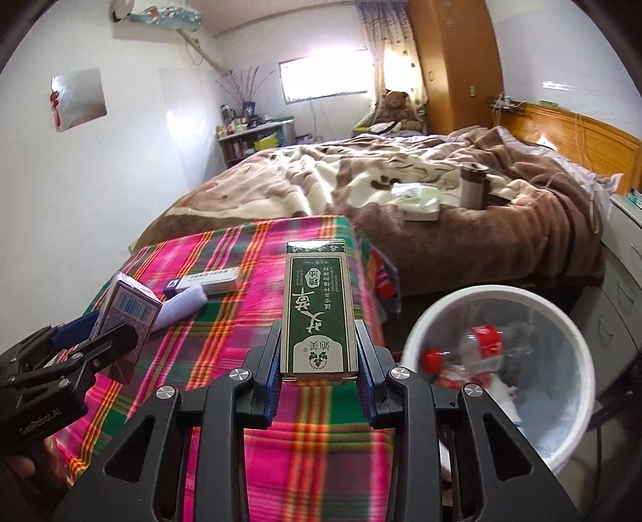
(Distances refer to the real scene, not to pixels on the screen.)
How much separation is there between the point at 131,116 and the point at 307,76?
1795 mm

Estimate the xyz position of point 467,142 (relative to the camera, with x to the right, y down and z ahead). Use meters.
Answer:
(0.901, -0.730, 1.122)

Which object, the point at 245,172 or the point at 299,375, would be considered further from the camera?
the point at 245,172

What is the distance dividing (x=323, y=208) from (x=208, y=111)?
7.025 ft

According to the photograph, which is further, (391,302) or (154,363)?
(391,302)

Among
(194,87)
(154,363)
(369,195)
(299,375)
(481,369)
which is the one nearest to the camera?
(299,375)

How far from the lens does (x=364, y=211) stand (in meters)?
0.60

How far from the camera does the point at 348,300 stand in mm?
105

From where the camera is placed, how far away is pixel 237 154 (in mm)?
2268

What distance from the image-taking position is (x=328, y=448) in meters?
0.15

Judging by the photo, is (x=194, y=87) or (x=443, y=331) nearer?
(x=443, y=331)

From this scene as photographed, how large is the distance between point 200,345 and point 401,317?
1.489 ft

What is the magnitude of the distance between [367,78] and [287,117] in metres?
0.96

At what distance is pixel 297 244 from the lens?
12.5 centimetres

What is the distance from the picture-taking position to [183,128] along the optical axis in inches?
63.57

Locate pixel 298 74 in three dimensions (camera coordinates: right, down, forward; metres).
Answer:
(-0.171, -2.007, 2.019)

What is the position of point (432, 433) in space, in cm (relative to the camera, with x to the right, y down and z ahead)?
(3.1, 4.4, 5.0)

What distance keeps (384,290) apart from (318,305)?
0.45m

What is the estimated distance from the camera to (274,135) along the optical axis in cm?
210.7

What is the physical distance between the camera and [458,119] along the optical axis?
1.42 m

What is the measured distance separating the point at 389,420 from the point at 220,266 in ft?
1.27

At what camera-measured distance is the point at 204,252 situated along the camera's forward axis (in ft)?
1.48

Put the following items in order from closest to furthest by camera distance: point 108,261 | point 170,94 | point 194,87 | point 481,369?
point 481,369 < point 108,261 < point 170,94 < point 194,87
